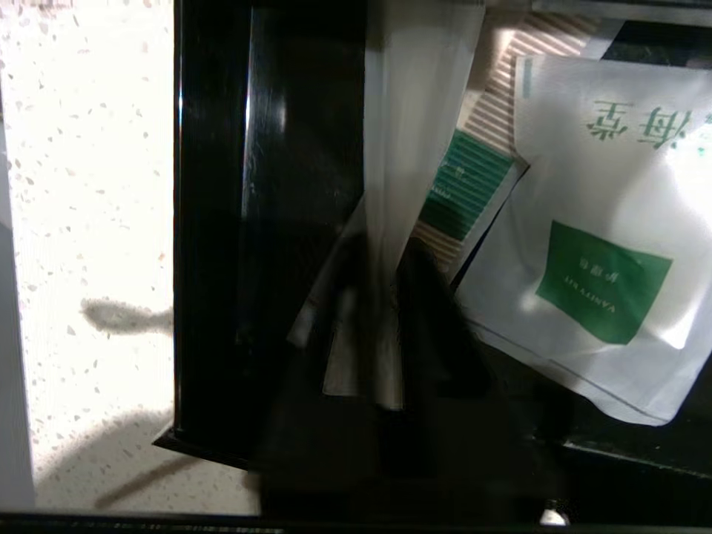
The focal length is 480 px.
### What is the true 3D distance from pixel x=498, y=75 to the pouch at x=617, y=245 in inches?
about 2 inches

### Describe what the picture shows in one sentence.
A dark gripper reaches into a glossy black tray holding several packaged items, beside a pale speckled surface.

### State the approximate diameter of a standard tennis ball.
About 6.7 cm

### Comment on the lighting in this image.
The lighting is uneven, with bright glare on the left and deep shadow near the bottom center.

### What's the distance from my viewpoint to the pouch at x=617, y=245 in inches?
about 5 inches

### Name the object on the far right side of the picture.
A white vanity kit packet

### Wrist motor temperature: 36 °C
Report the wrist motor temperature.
36 °C

